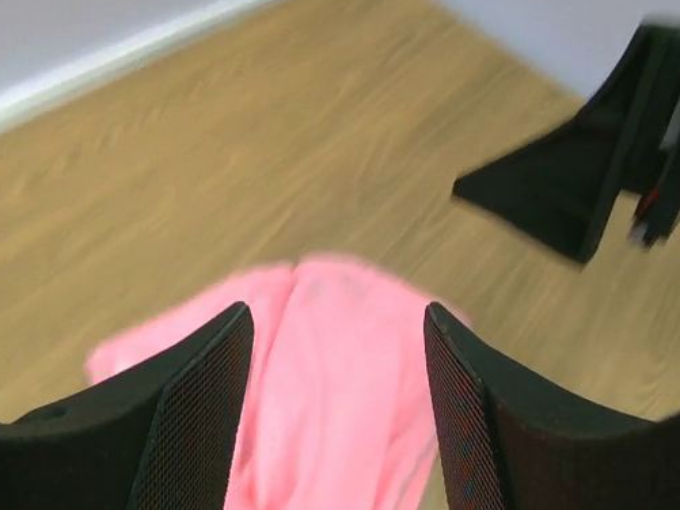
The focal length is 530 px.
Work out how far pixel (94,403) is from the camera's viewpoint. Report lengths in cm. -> Depth: 8.0 cm.
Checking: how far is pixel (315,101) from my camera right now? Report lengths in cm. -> Roughly 51.0 cm.
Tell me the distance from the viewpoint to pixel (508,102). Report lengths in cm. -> About 56.1 cm from the camera.
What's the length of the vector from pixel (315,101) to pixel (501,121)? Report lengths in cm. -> Roughly 19.4 cm in a straight line.
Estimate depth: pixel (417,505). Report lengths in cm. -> The depth is 32.9 cm.
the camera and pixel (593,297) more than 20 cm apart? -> Yes.
